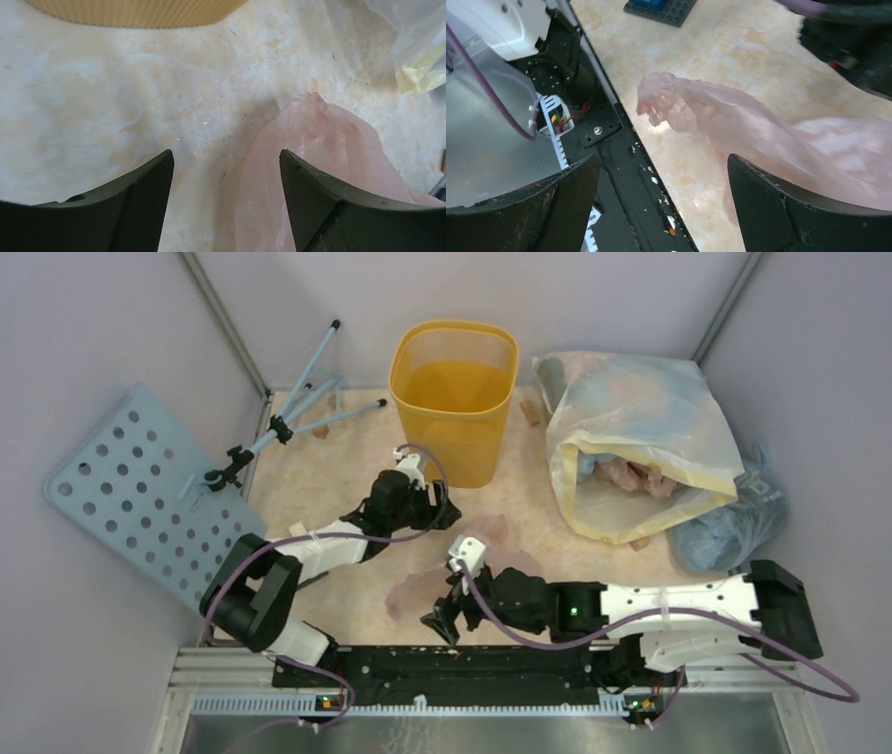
Relative to the gripper, how far over to the left or right is the black mounting rail seen at (604,131), in cm? -> 9.8 centimetres to the left.
Tell me the along-axis distance from the gripper's tips to the black mounting rail seen at (604,131). Answer in cm. -> About 14.7 centimetres.
